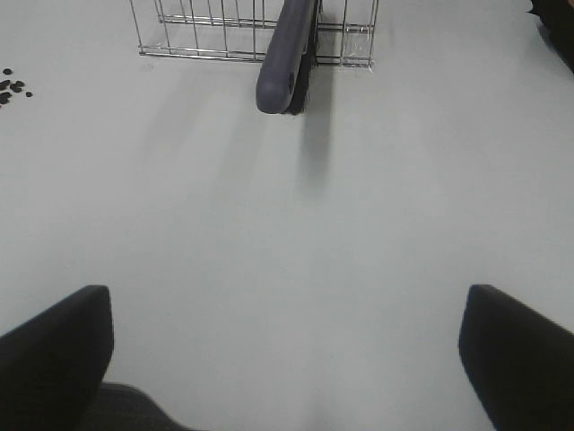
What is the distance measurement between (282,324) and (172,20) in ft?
1.518

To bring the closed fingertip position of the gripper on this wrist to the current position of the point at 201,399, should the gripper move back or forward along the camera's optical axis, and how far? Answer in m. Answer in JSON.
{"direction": "forward", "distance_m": 0.201}

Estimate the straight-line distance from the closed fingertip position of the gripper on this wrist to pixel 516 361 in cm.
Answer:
5.4

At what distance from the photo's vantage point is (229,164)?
0.459 m

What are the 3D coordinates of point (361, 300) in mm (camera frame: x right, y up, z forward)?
(62, -83, 370)

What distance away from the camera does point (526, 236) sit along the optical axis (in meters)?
0.413

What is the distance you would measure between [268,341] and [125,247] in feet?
0.501

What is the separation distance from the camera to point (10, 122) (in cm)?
48.8

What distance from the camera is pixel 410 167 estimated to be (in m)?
0.463

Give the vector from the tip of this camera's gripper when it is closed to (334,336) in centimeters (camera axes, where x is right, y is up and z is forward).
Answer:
(3.7, -7.5, 23.1)

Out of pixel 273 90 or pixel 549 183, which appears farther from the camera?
pixel 549 183

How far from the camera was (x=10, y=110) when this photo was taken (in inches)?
19.64

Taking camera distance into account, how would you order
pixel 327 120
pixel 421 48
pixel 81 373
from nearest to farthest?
pixel 81 373 < pixel 327 120 < pixel 421 48

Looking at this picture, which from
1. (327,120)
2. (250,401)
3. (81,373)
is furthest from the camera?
(327,120)

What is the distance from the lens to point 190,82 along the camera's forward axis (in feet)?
1.776

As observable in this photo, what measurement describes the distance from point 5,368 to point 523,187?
1.538ft

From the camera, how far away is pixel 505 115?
515 mm

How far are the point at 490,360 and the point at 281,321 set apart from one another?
0.261 m

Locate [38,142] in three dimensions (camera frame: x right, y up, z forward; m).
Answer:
(-0.259, 0.060, 0.472)

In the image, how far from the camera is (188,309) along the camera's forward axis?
0.362 metres

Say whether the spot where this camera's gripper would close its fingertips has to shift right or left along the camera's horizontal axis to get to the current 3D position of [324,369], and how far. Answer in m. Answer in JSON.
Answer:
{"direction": "right", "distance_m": 0.027}

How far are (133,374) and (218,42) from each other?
16.81 inches

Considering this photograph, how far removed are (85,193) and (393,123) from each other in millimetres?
329

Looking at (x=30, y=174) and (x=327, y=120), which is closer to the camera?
(x=30, y=174)

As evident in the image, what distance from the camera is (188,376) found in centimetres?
33.0

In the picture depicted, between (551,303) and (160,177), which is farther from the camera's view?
(160,177)

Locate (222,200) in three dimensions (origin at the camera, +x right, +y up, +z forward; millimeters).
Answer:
(-62, -1, 430)
